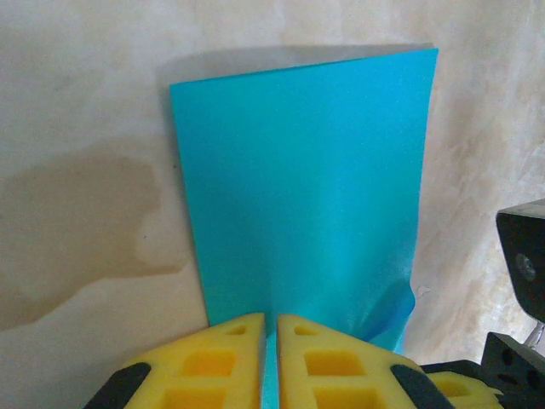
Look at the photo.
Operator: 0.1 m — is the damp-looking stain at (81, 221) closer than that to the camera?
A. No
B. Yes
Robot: B.
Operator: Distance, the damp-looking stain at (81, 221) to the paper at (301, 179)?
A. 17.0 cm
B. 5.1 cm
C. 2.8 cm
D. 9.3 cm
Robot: B.
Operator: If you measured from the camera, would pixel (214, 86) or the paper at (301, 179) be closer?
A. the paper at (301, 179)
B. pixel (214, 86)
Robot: B.
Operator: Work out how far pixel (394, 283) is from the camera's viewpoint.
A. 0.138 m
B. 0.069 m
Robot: A.
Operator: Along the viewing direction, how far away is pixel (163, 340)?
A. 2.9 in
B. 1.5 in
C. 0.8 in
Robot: A.
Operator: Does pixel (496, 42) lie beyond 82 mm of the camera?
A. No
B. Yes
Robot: B.
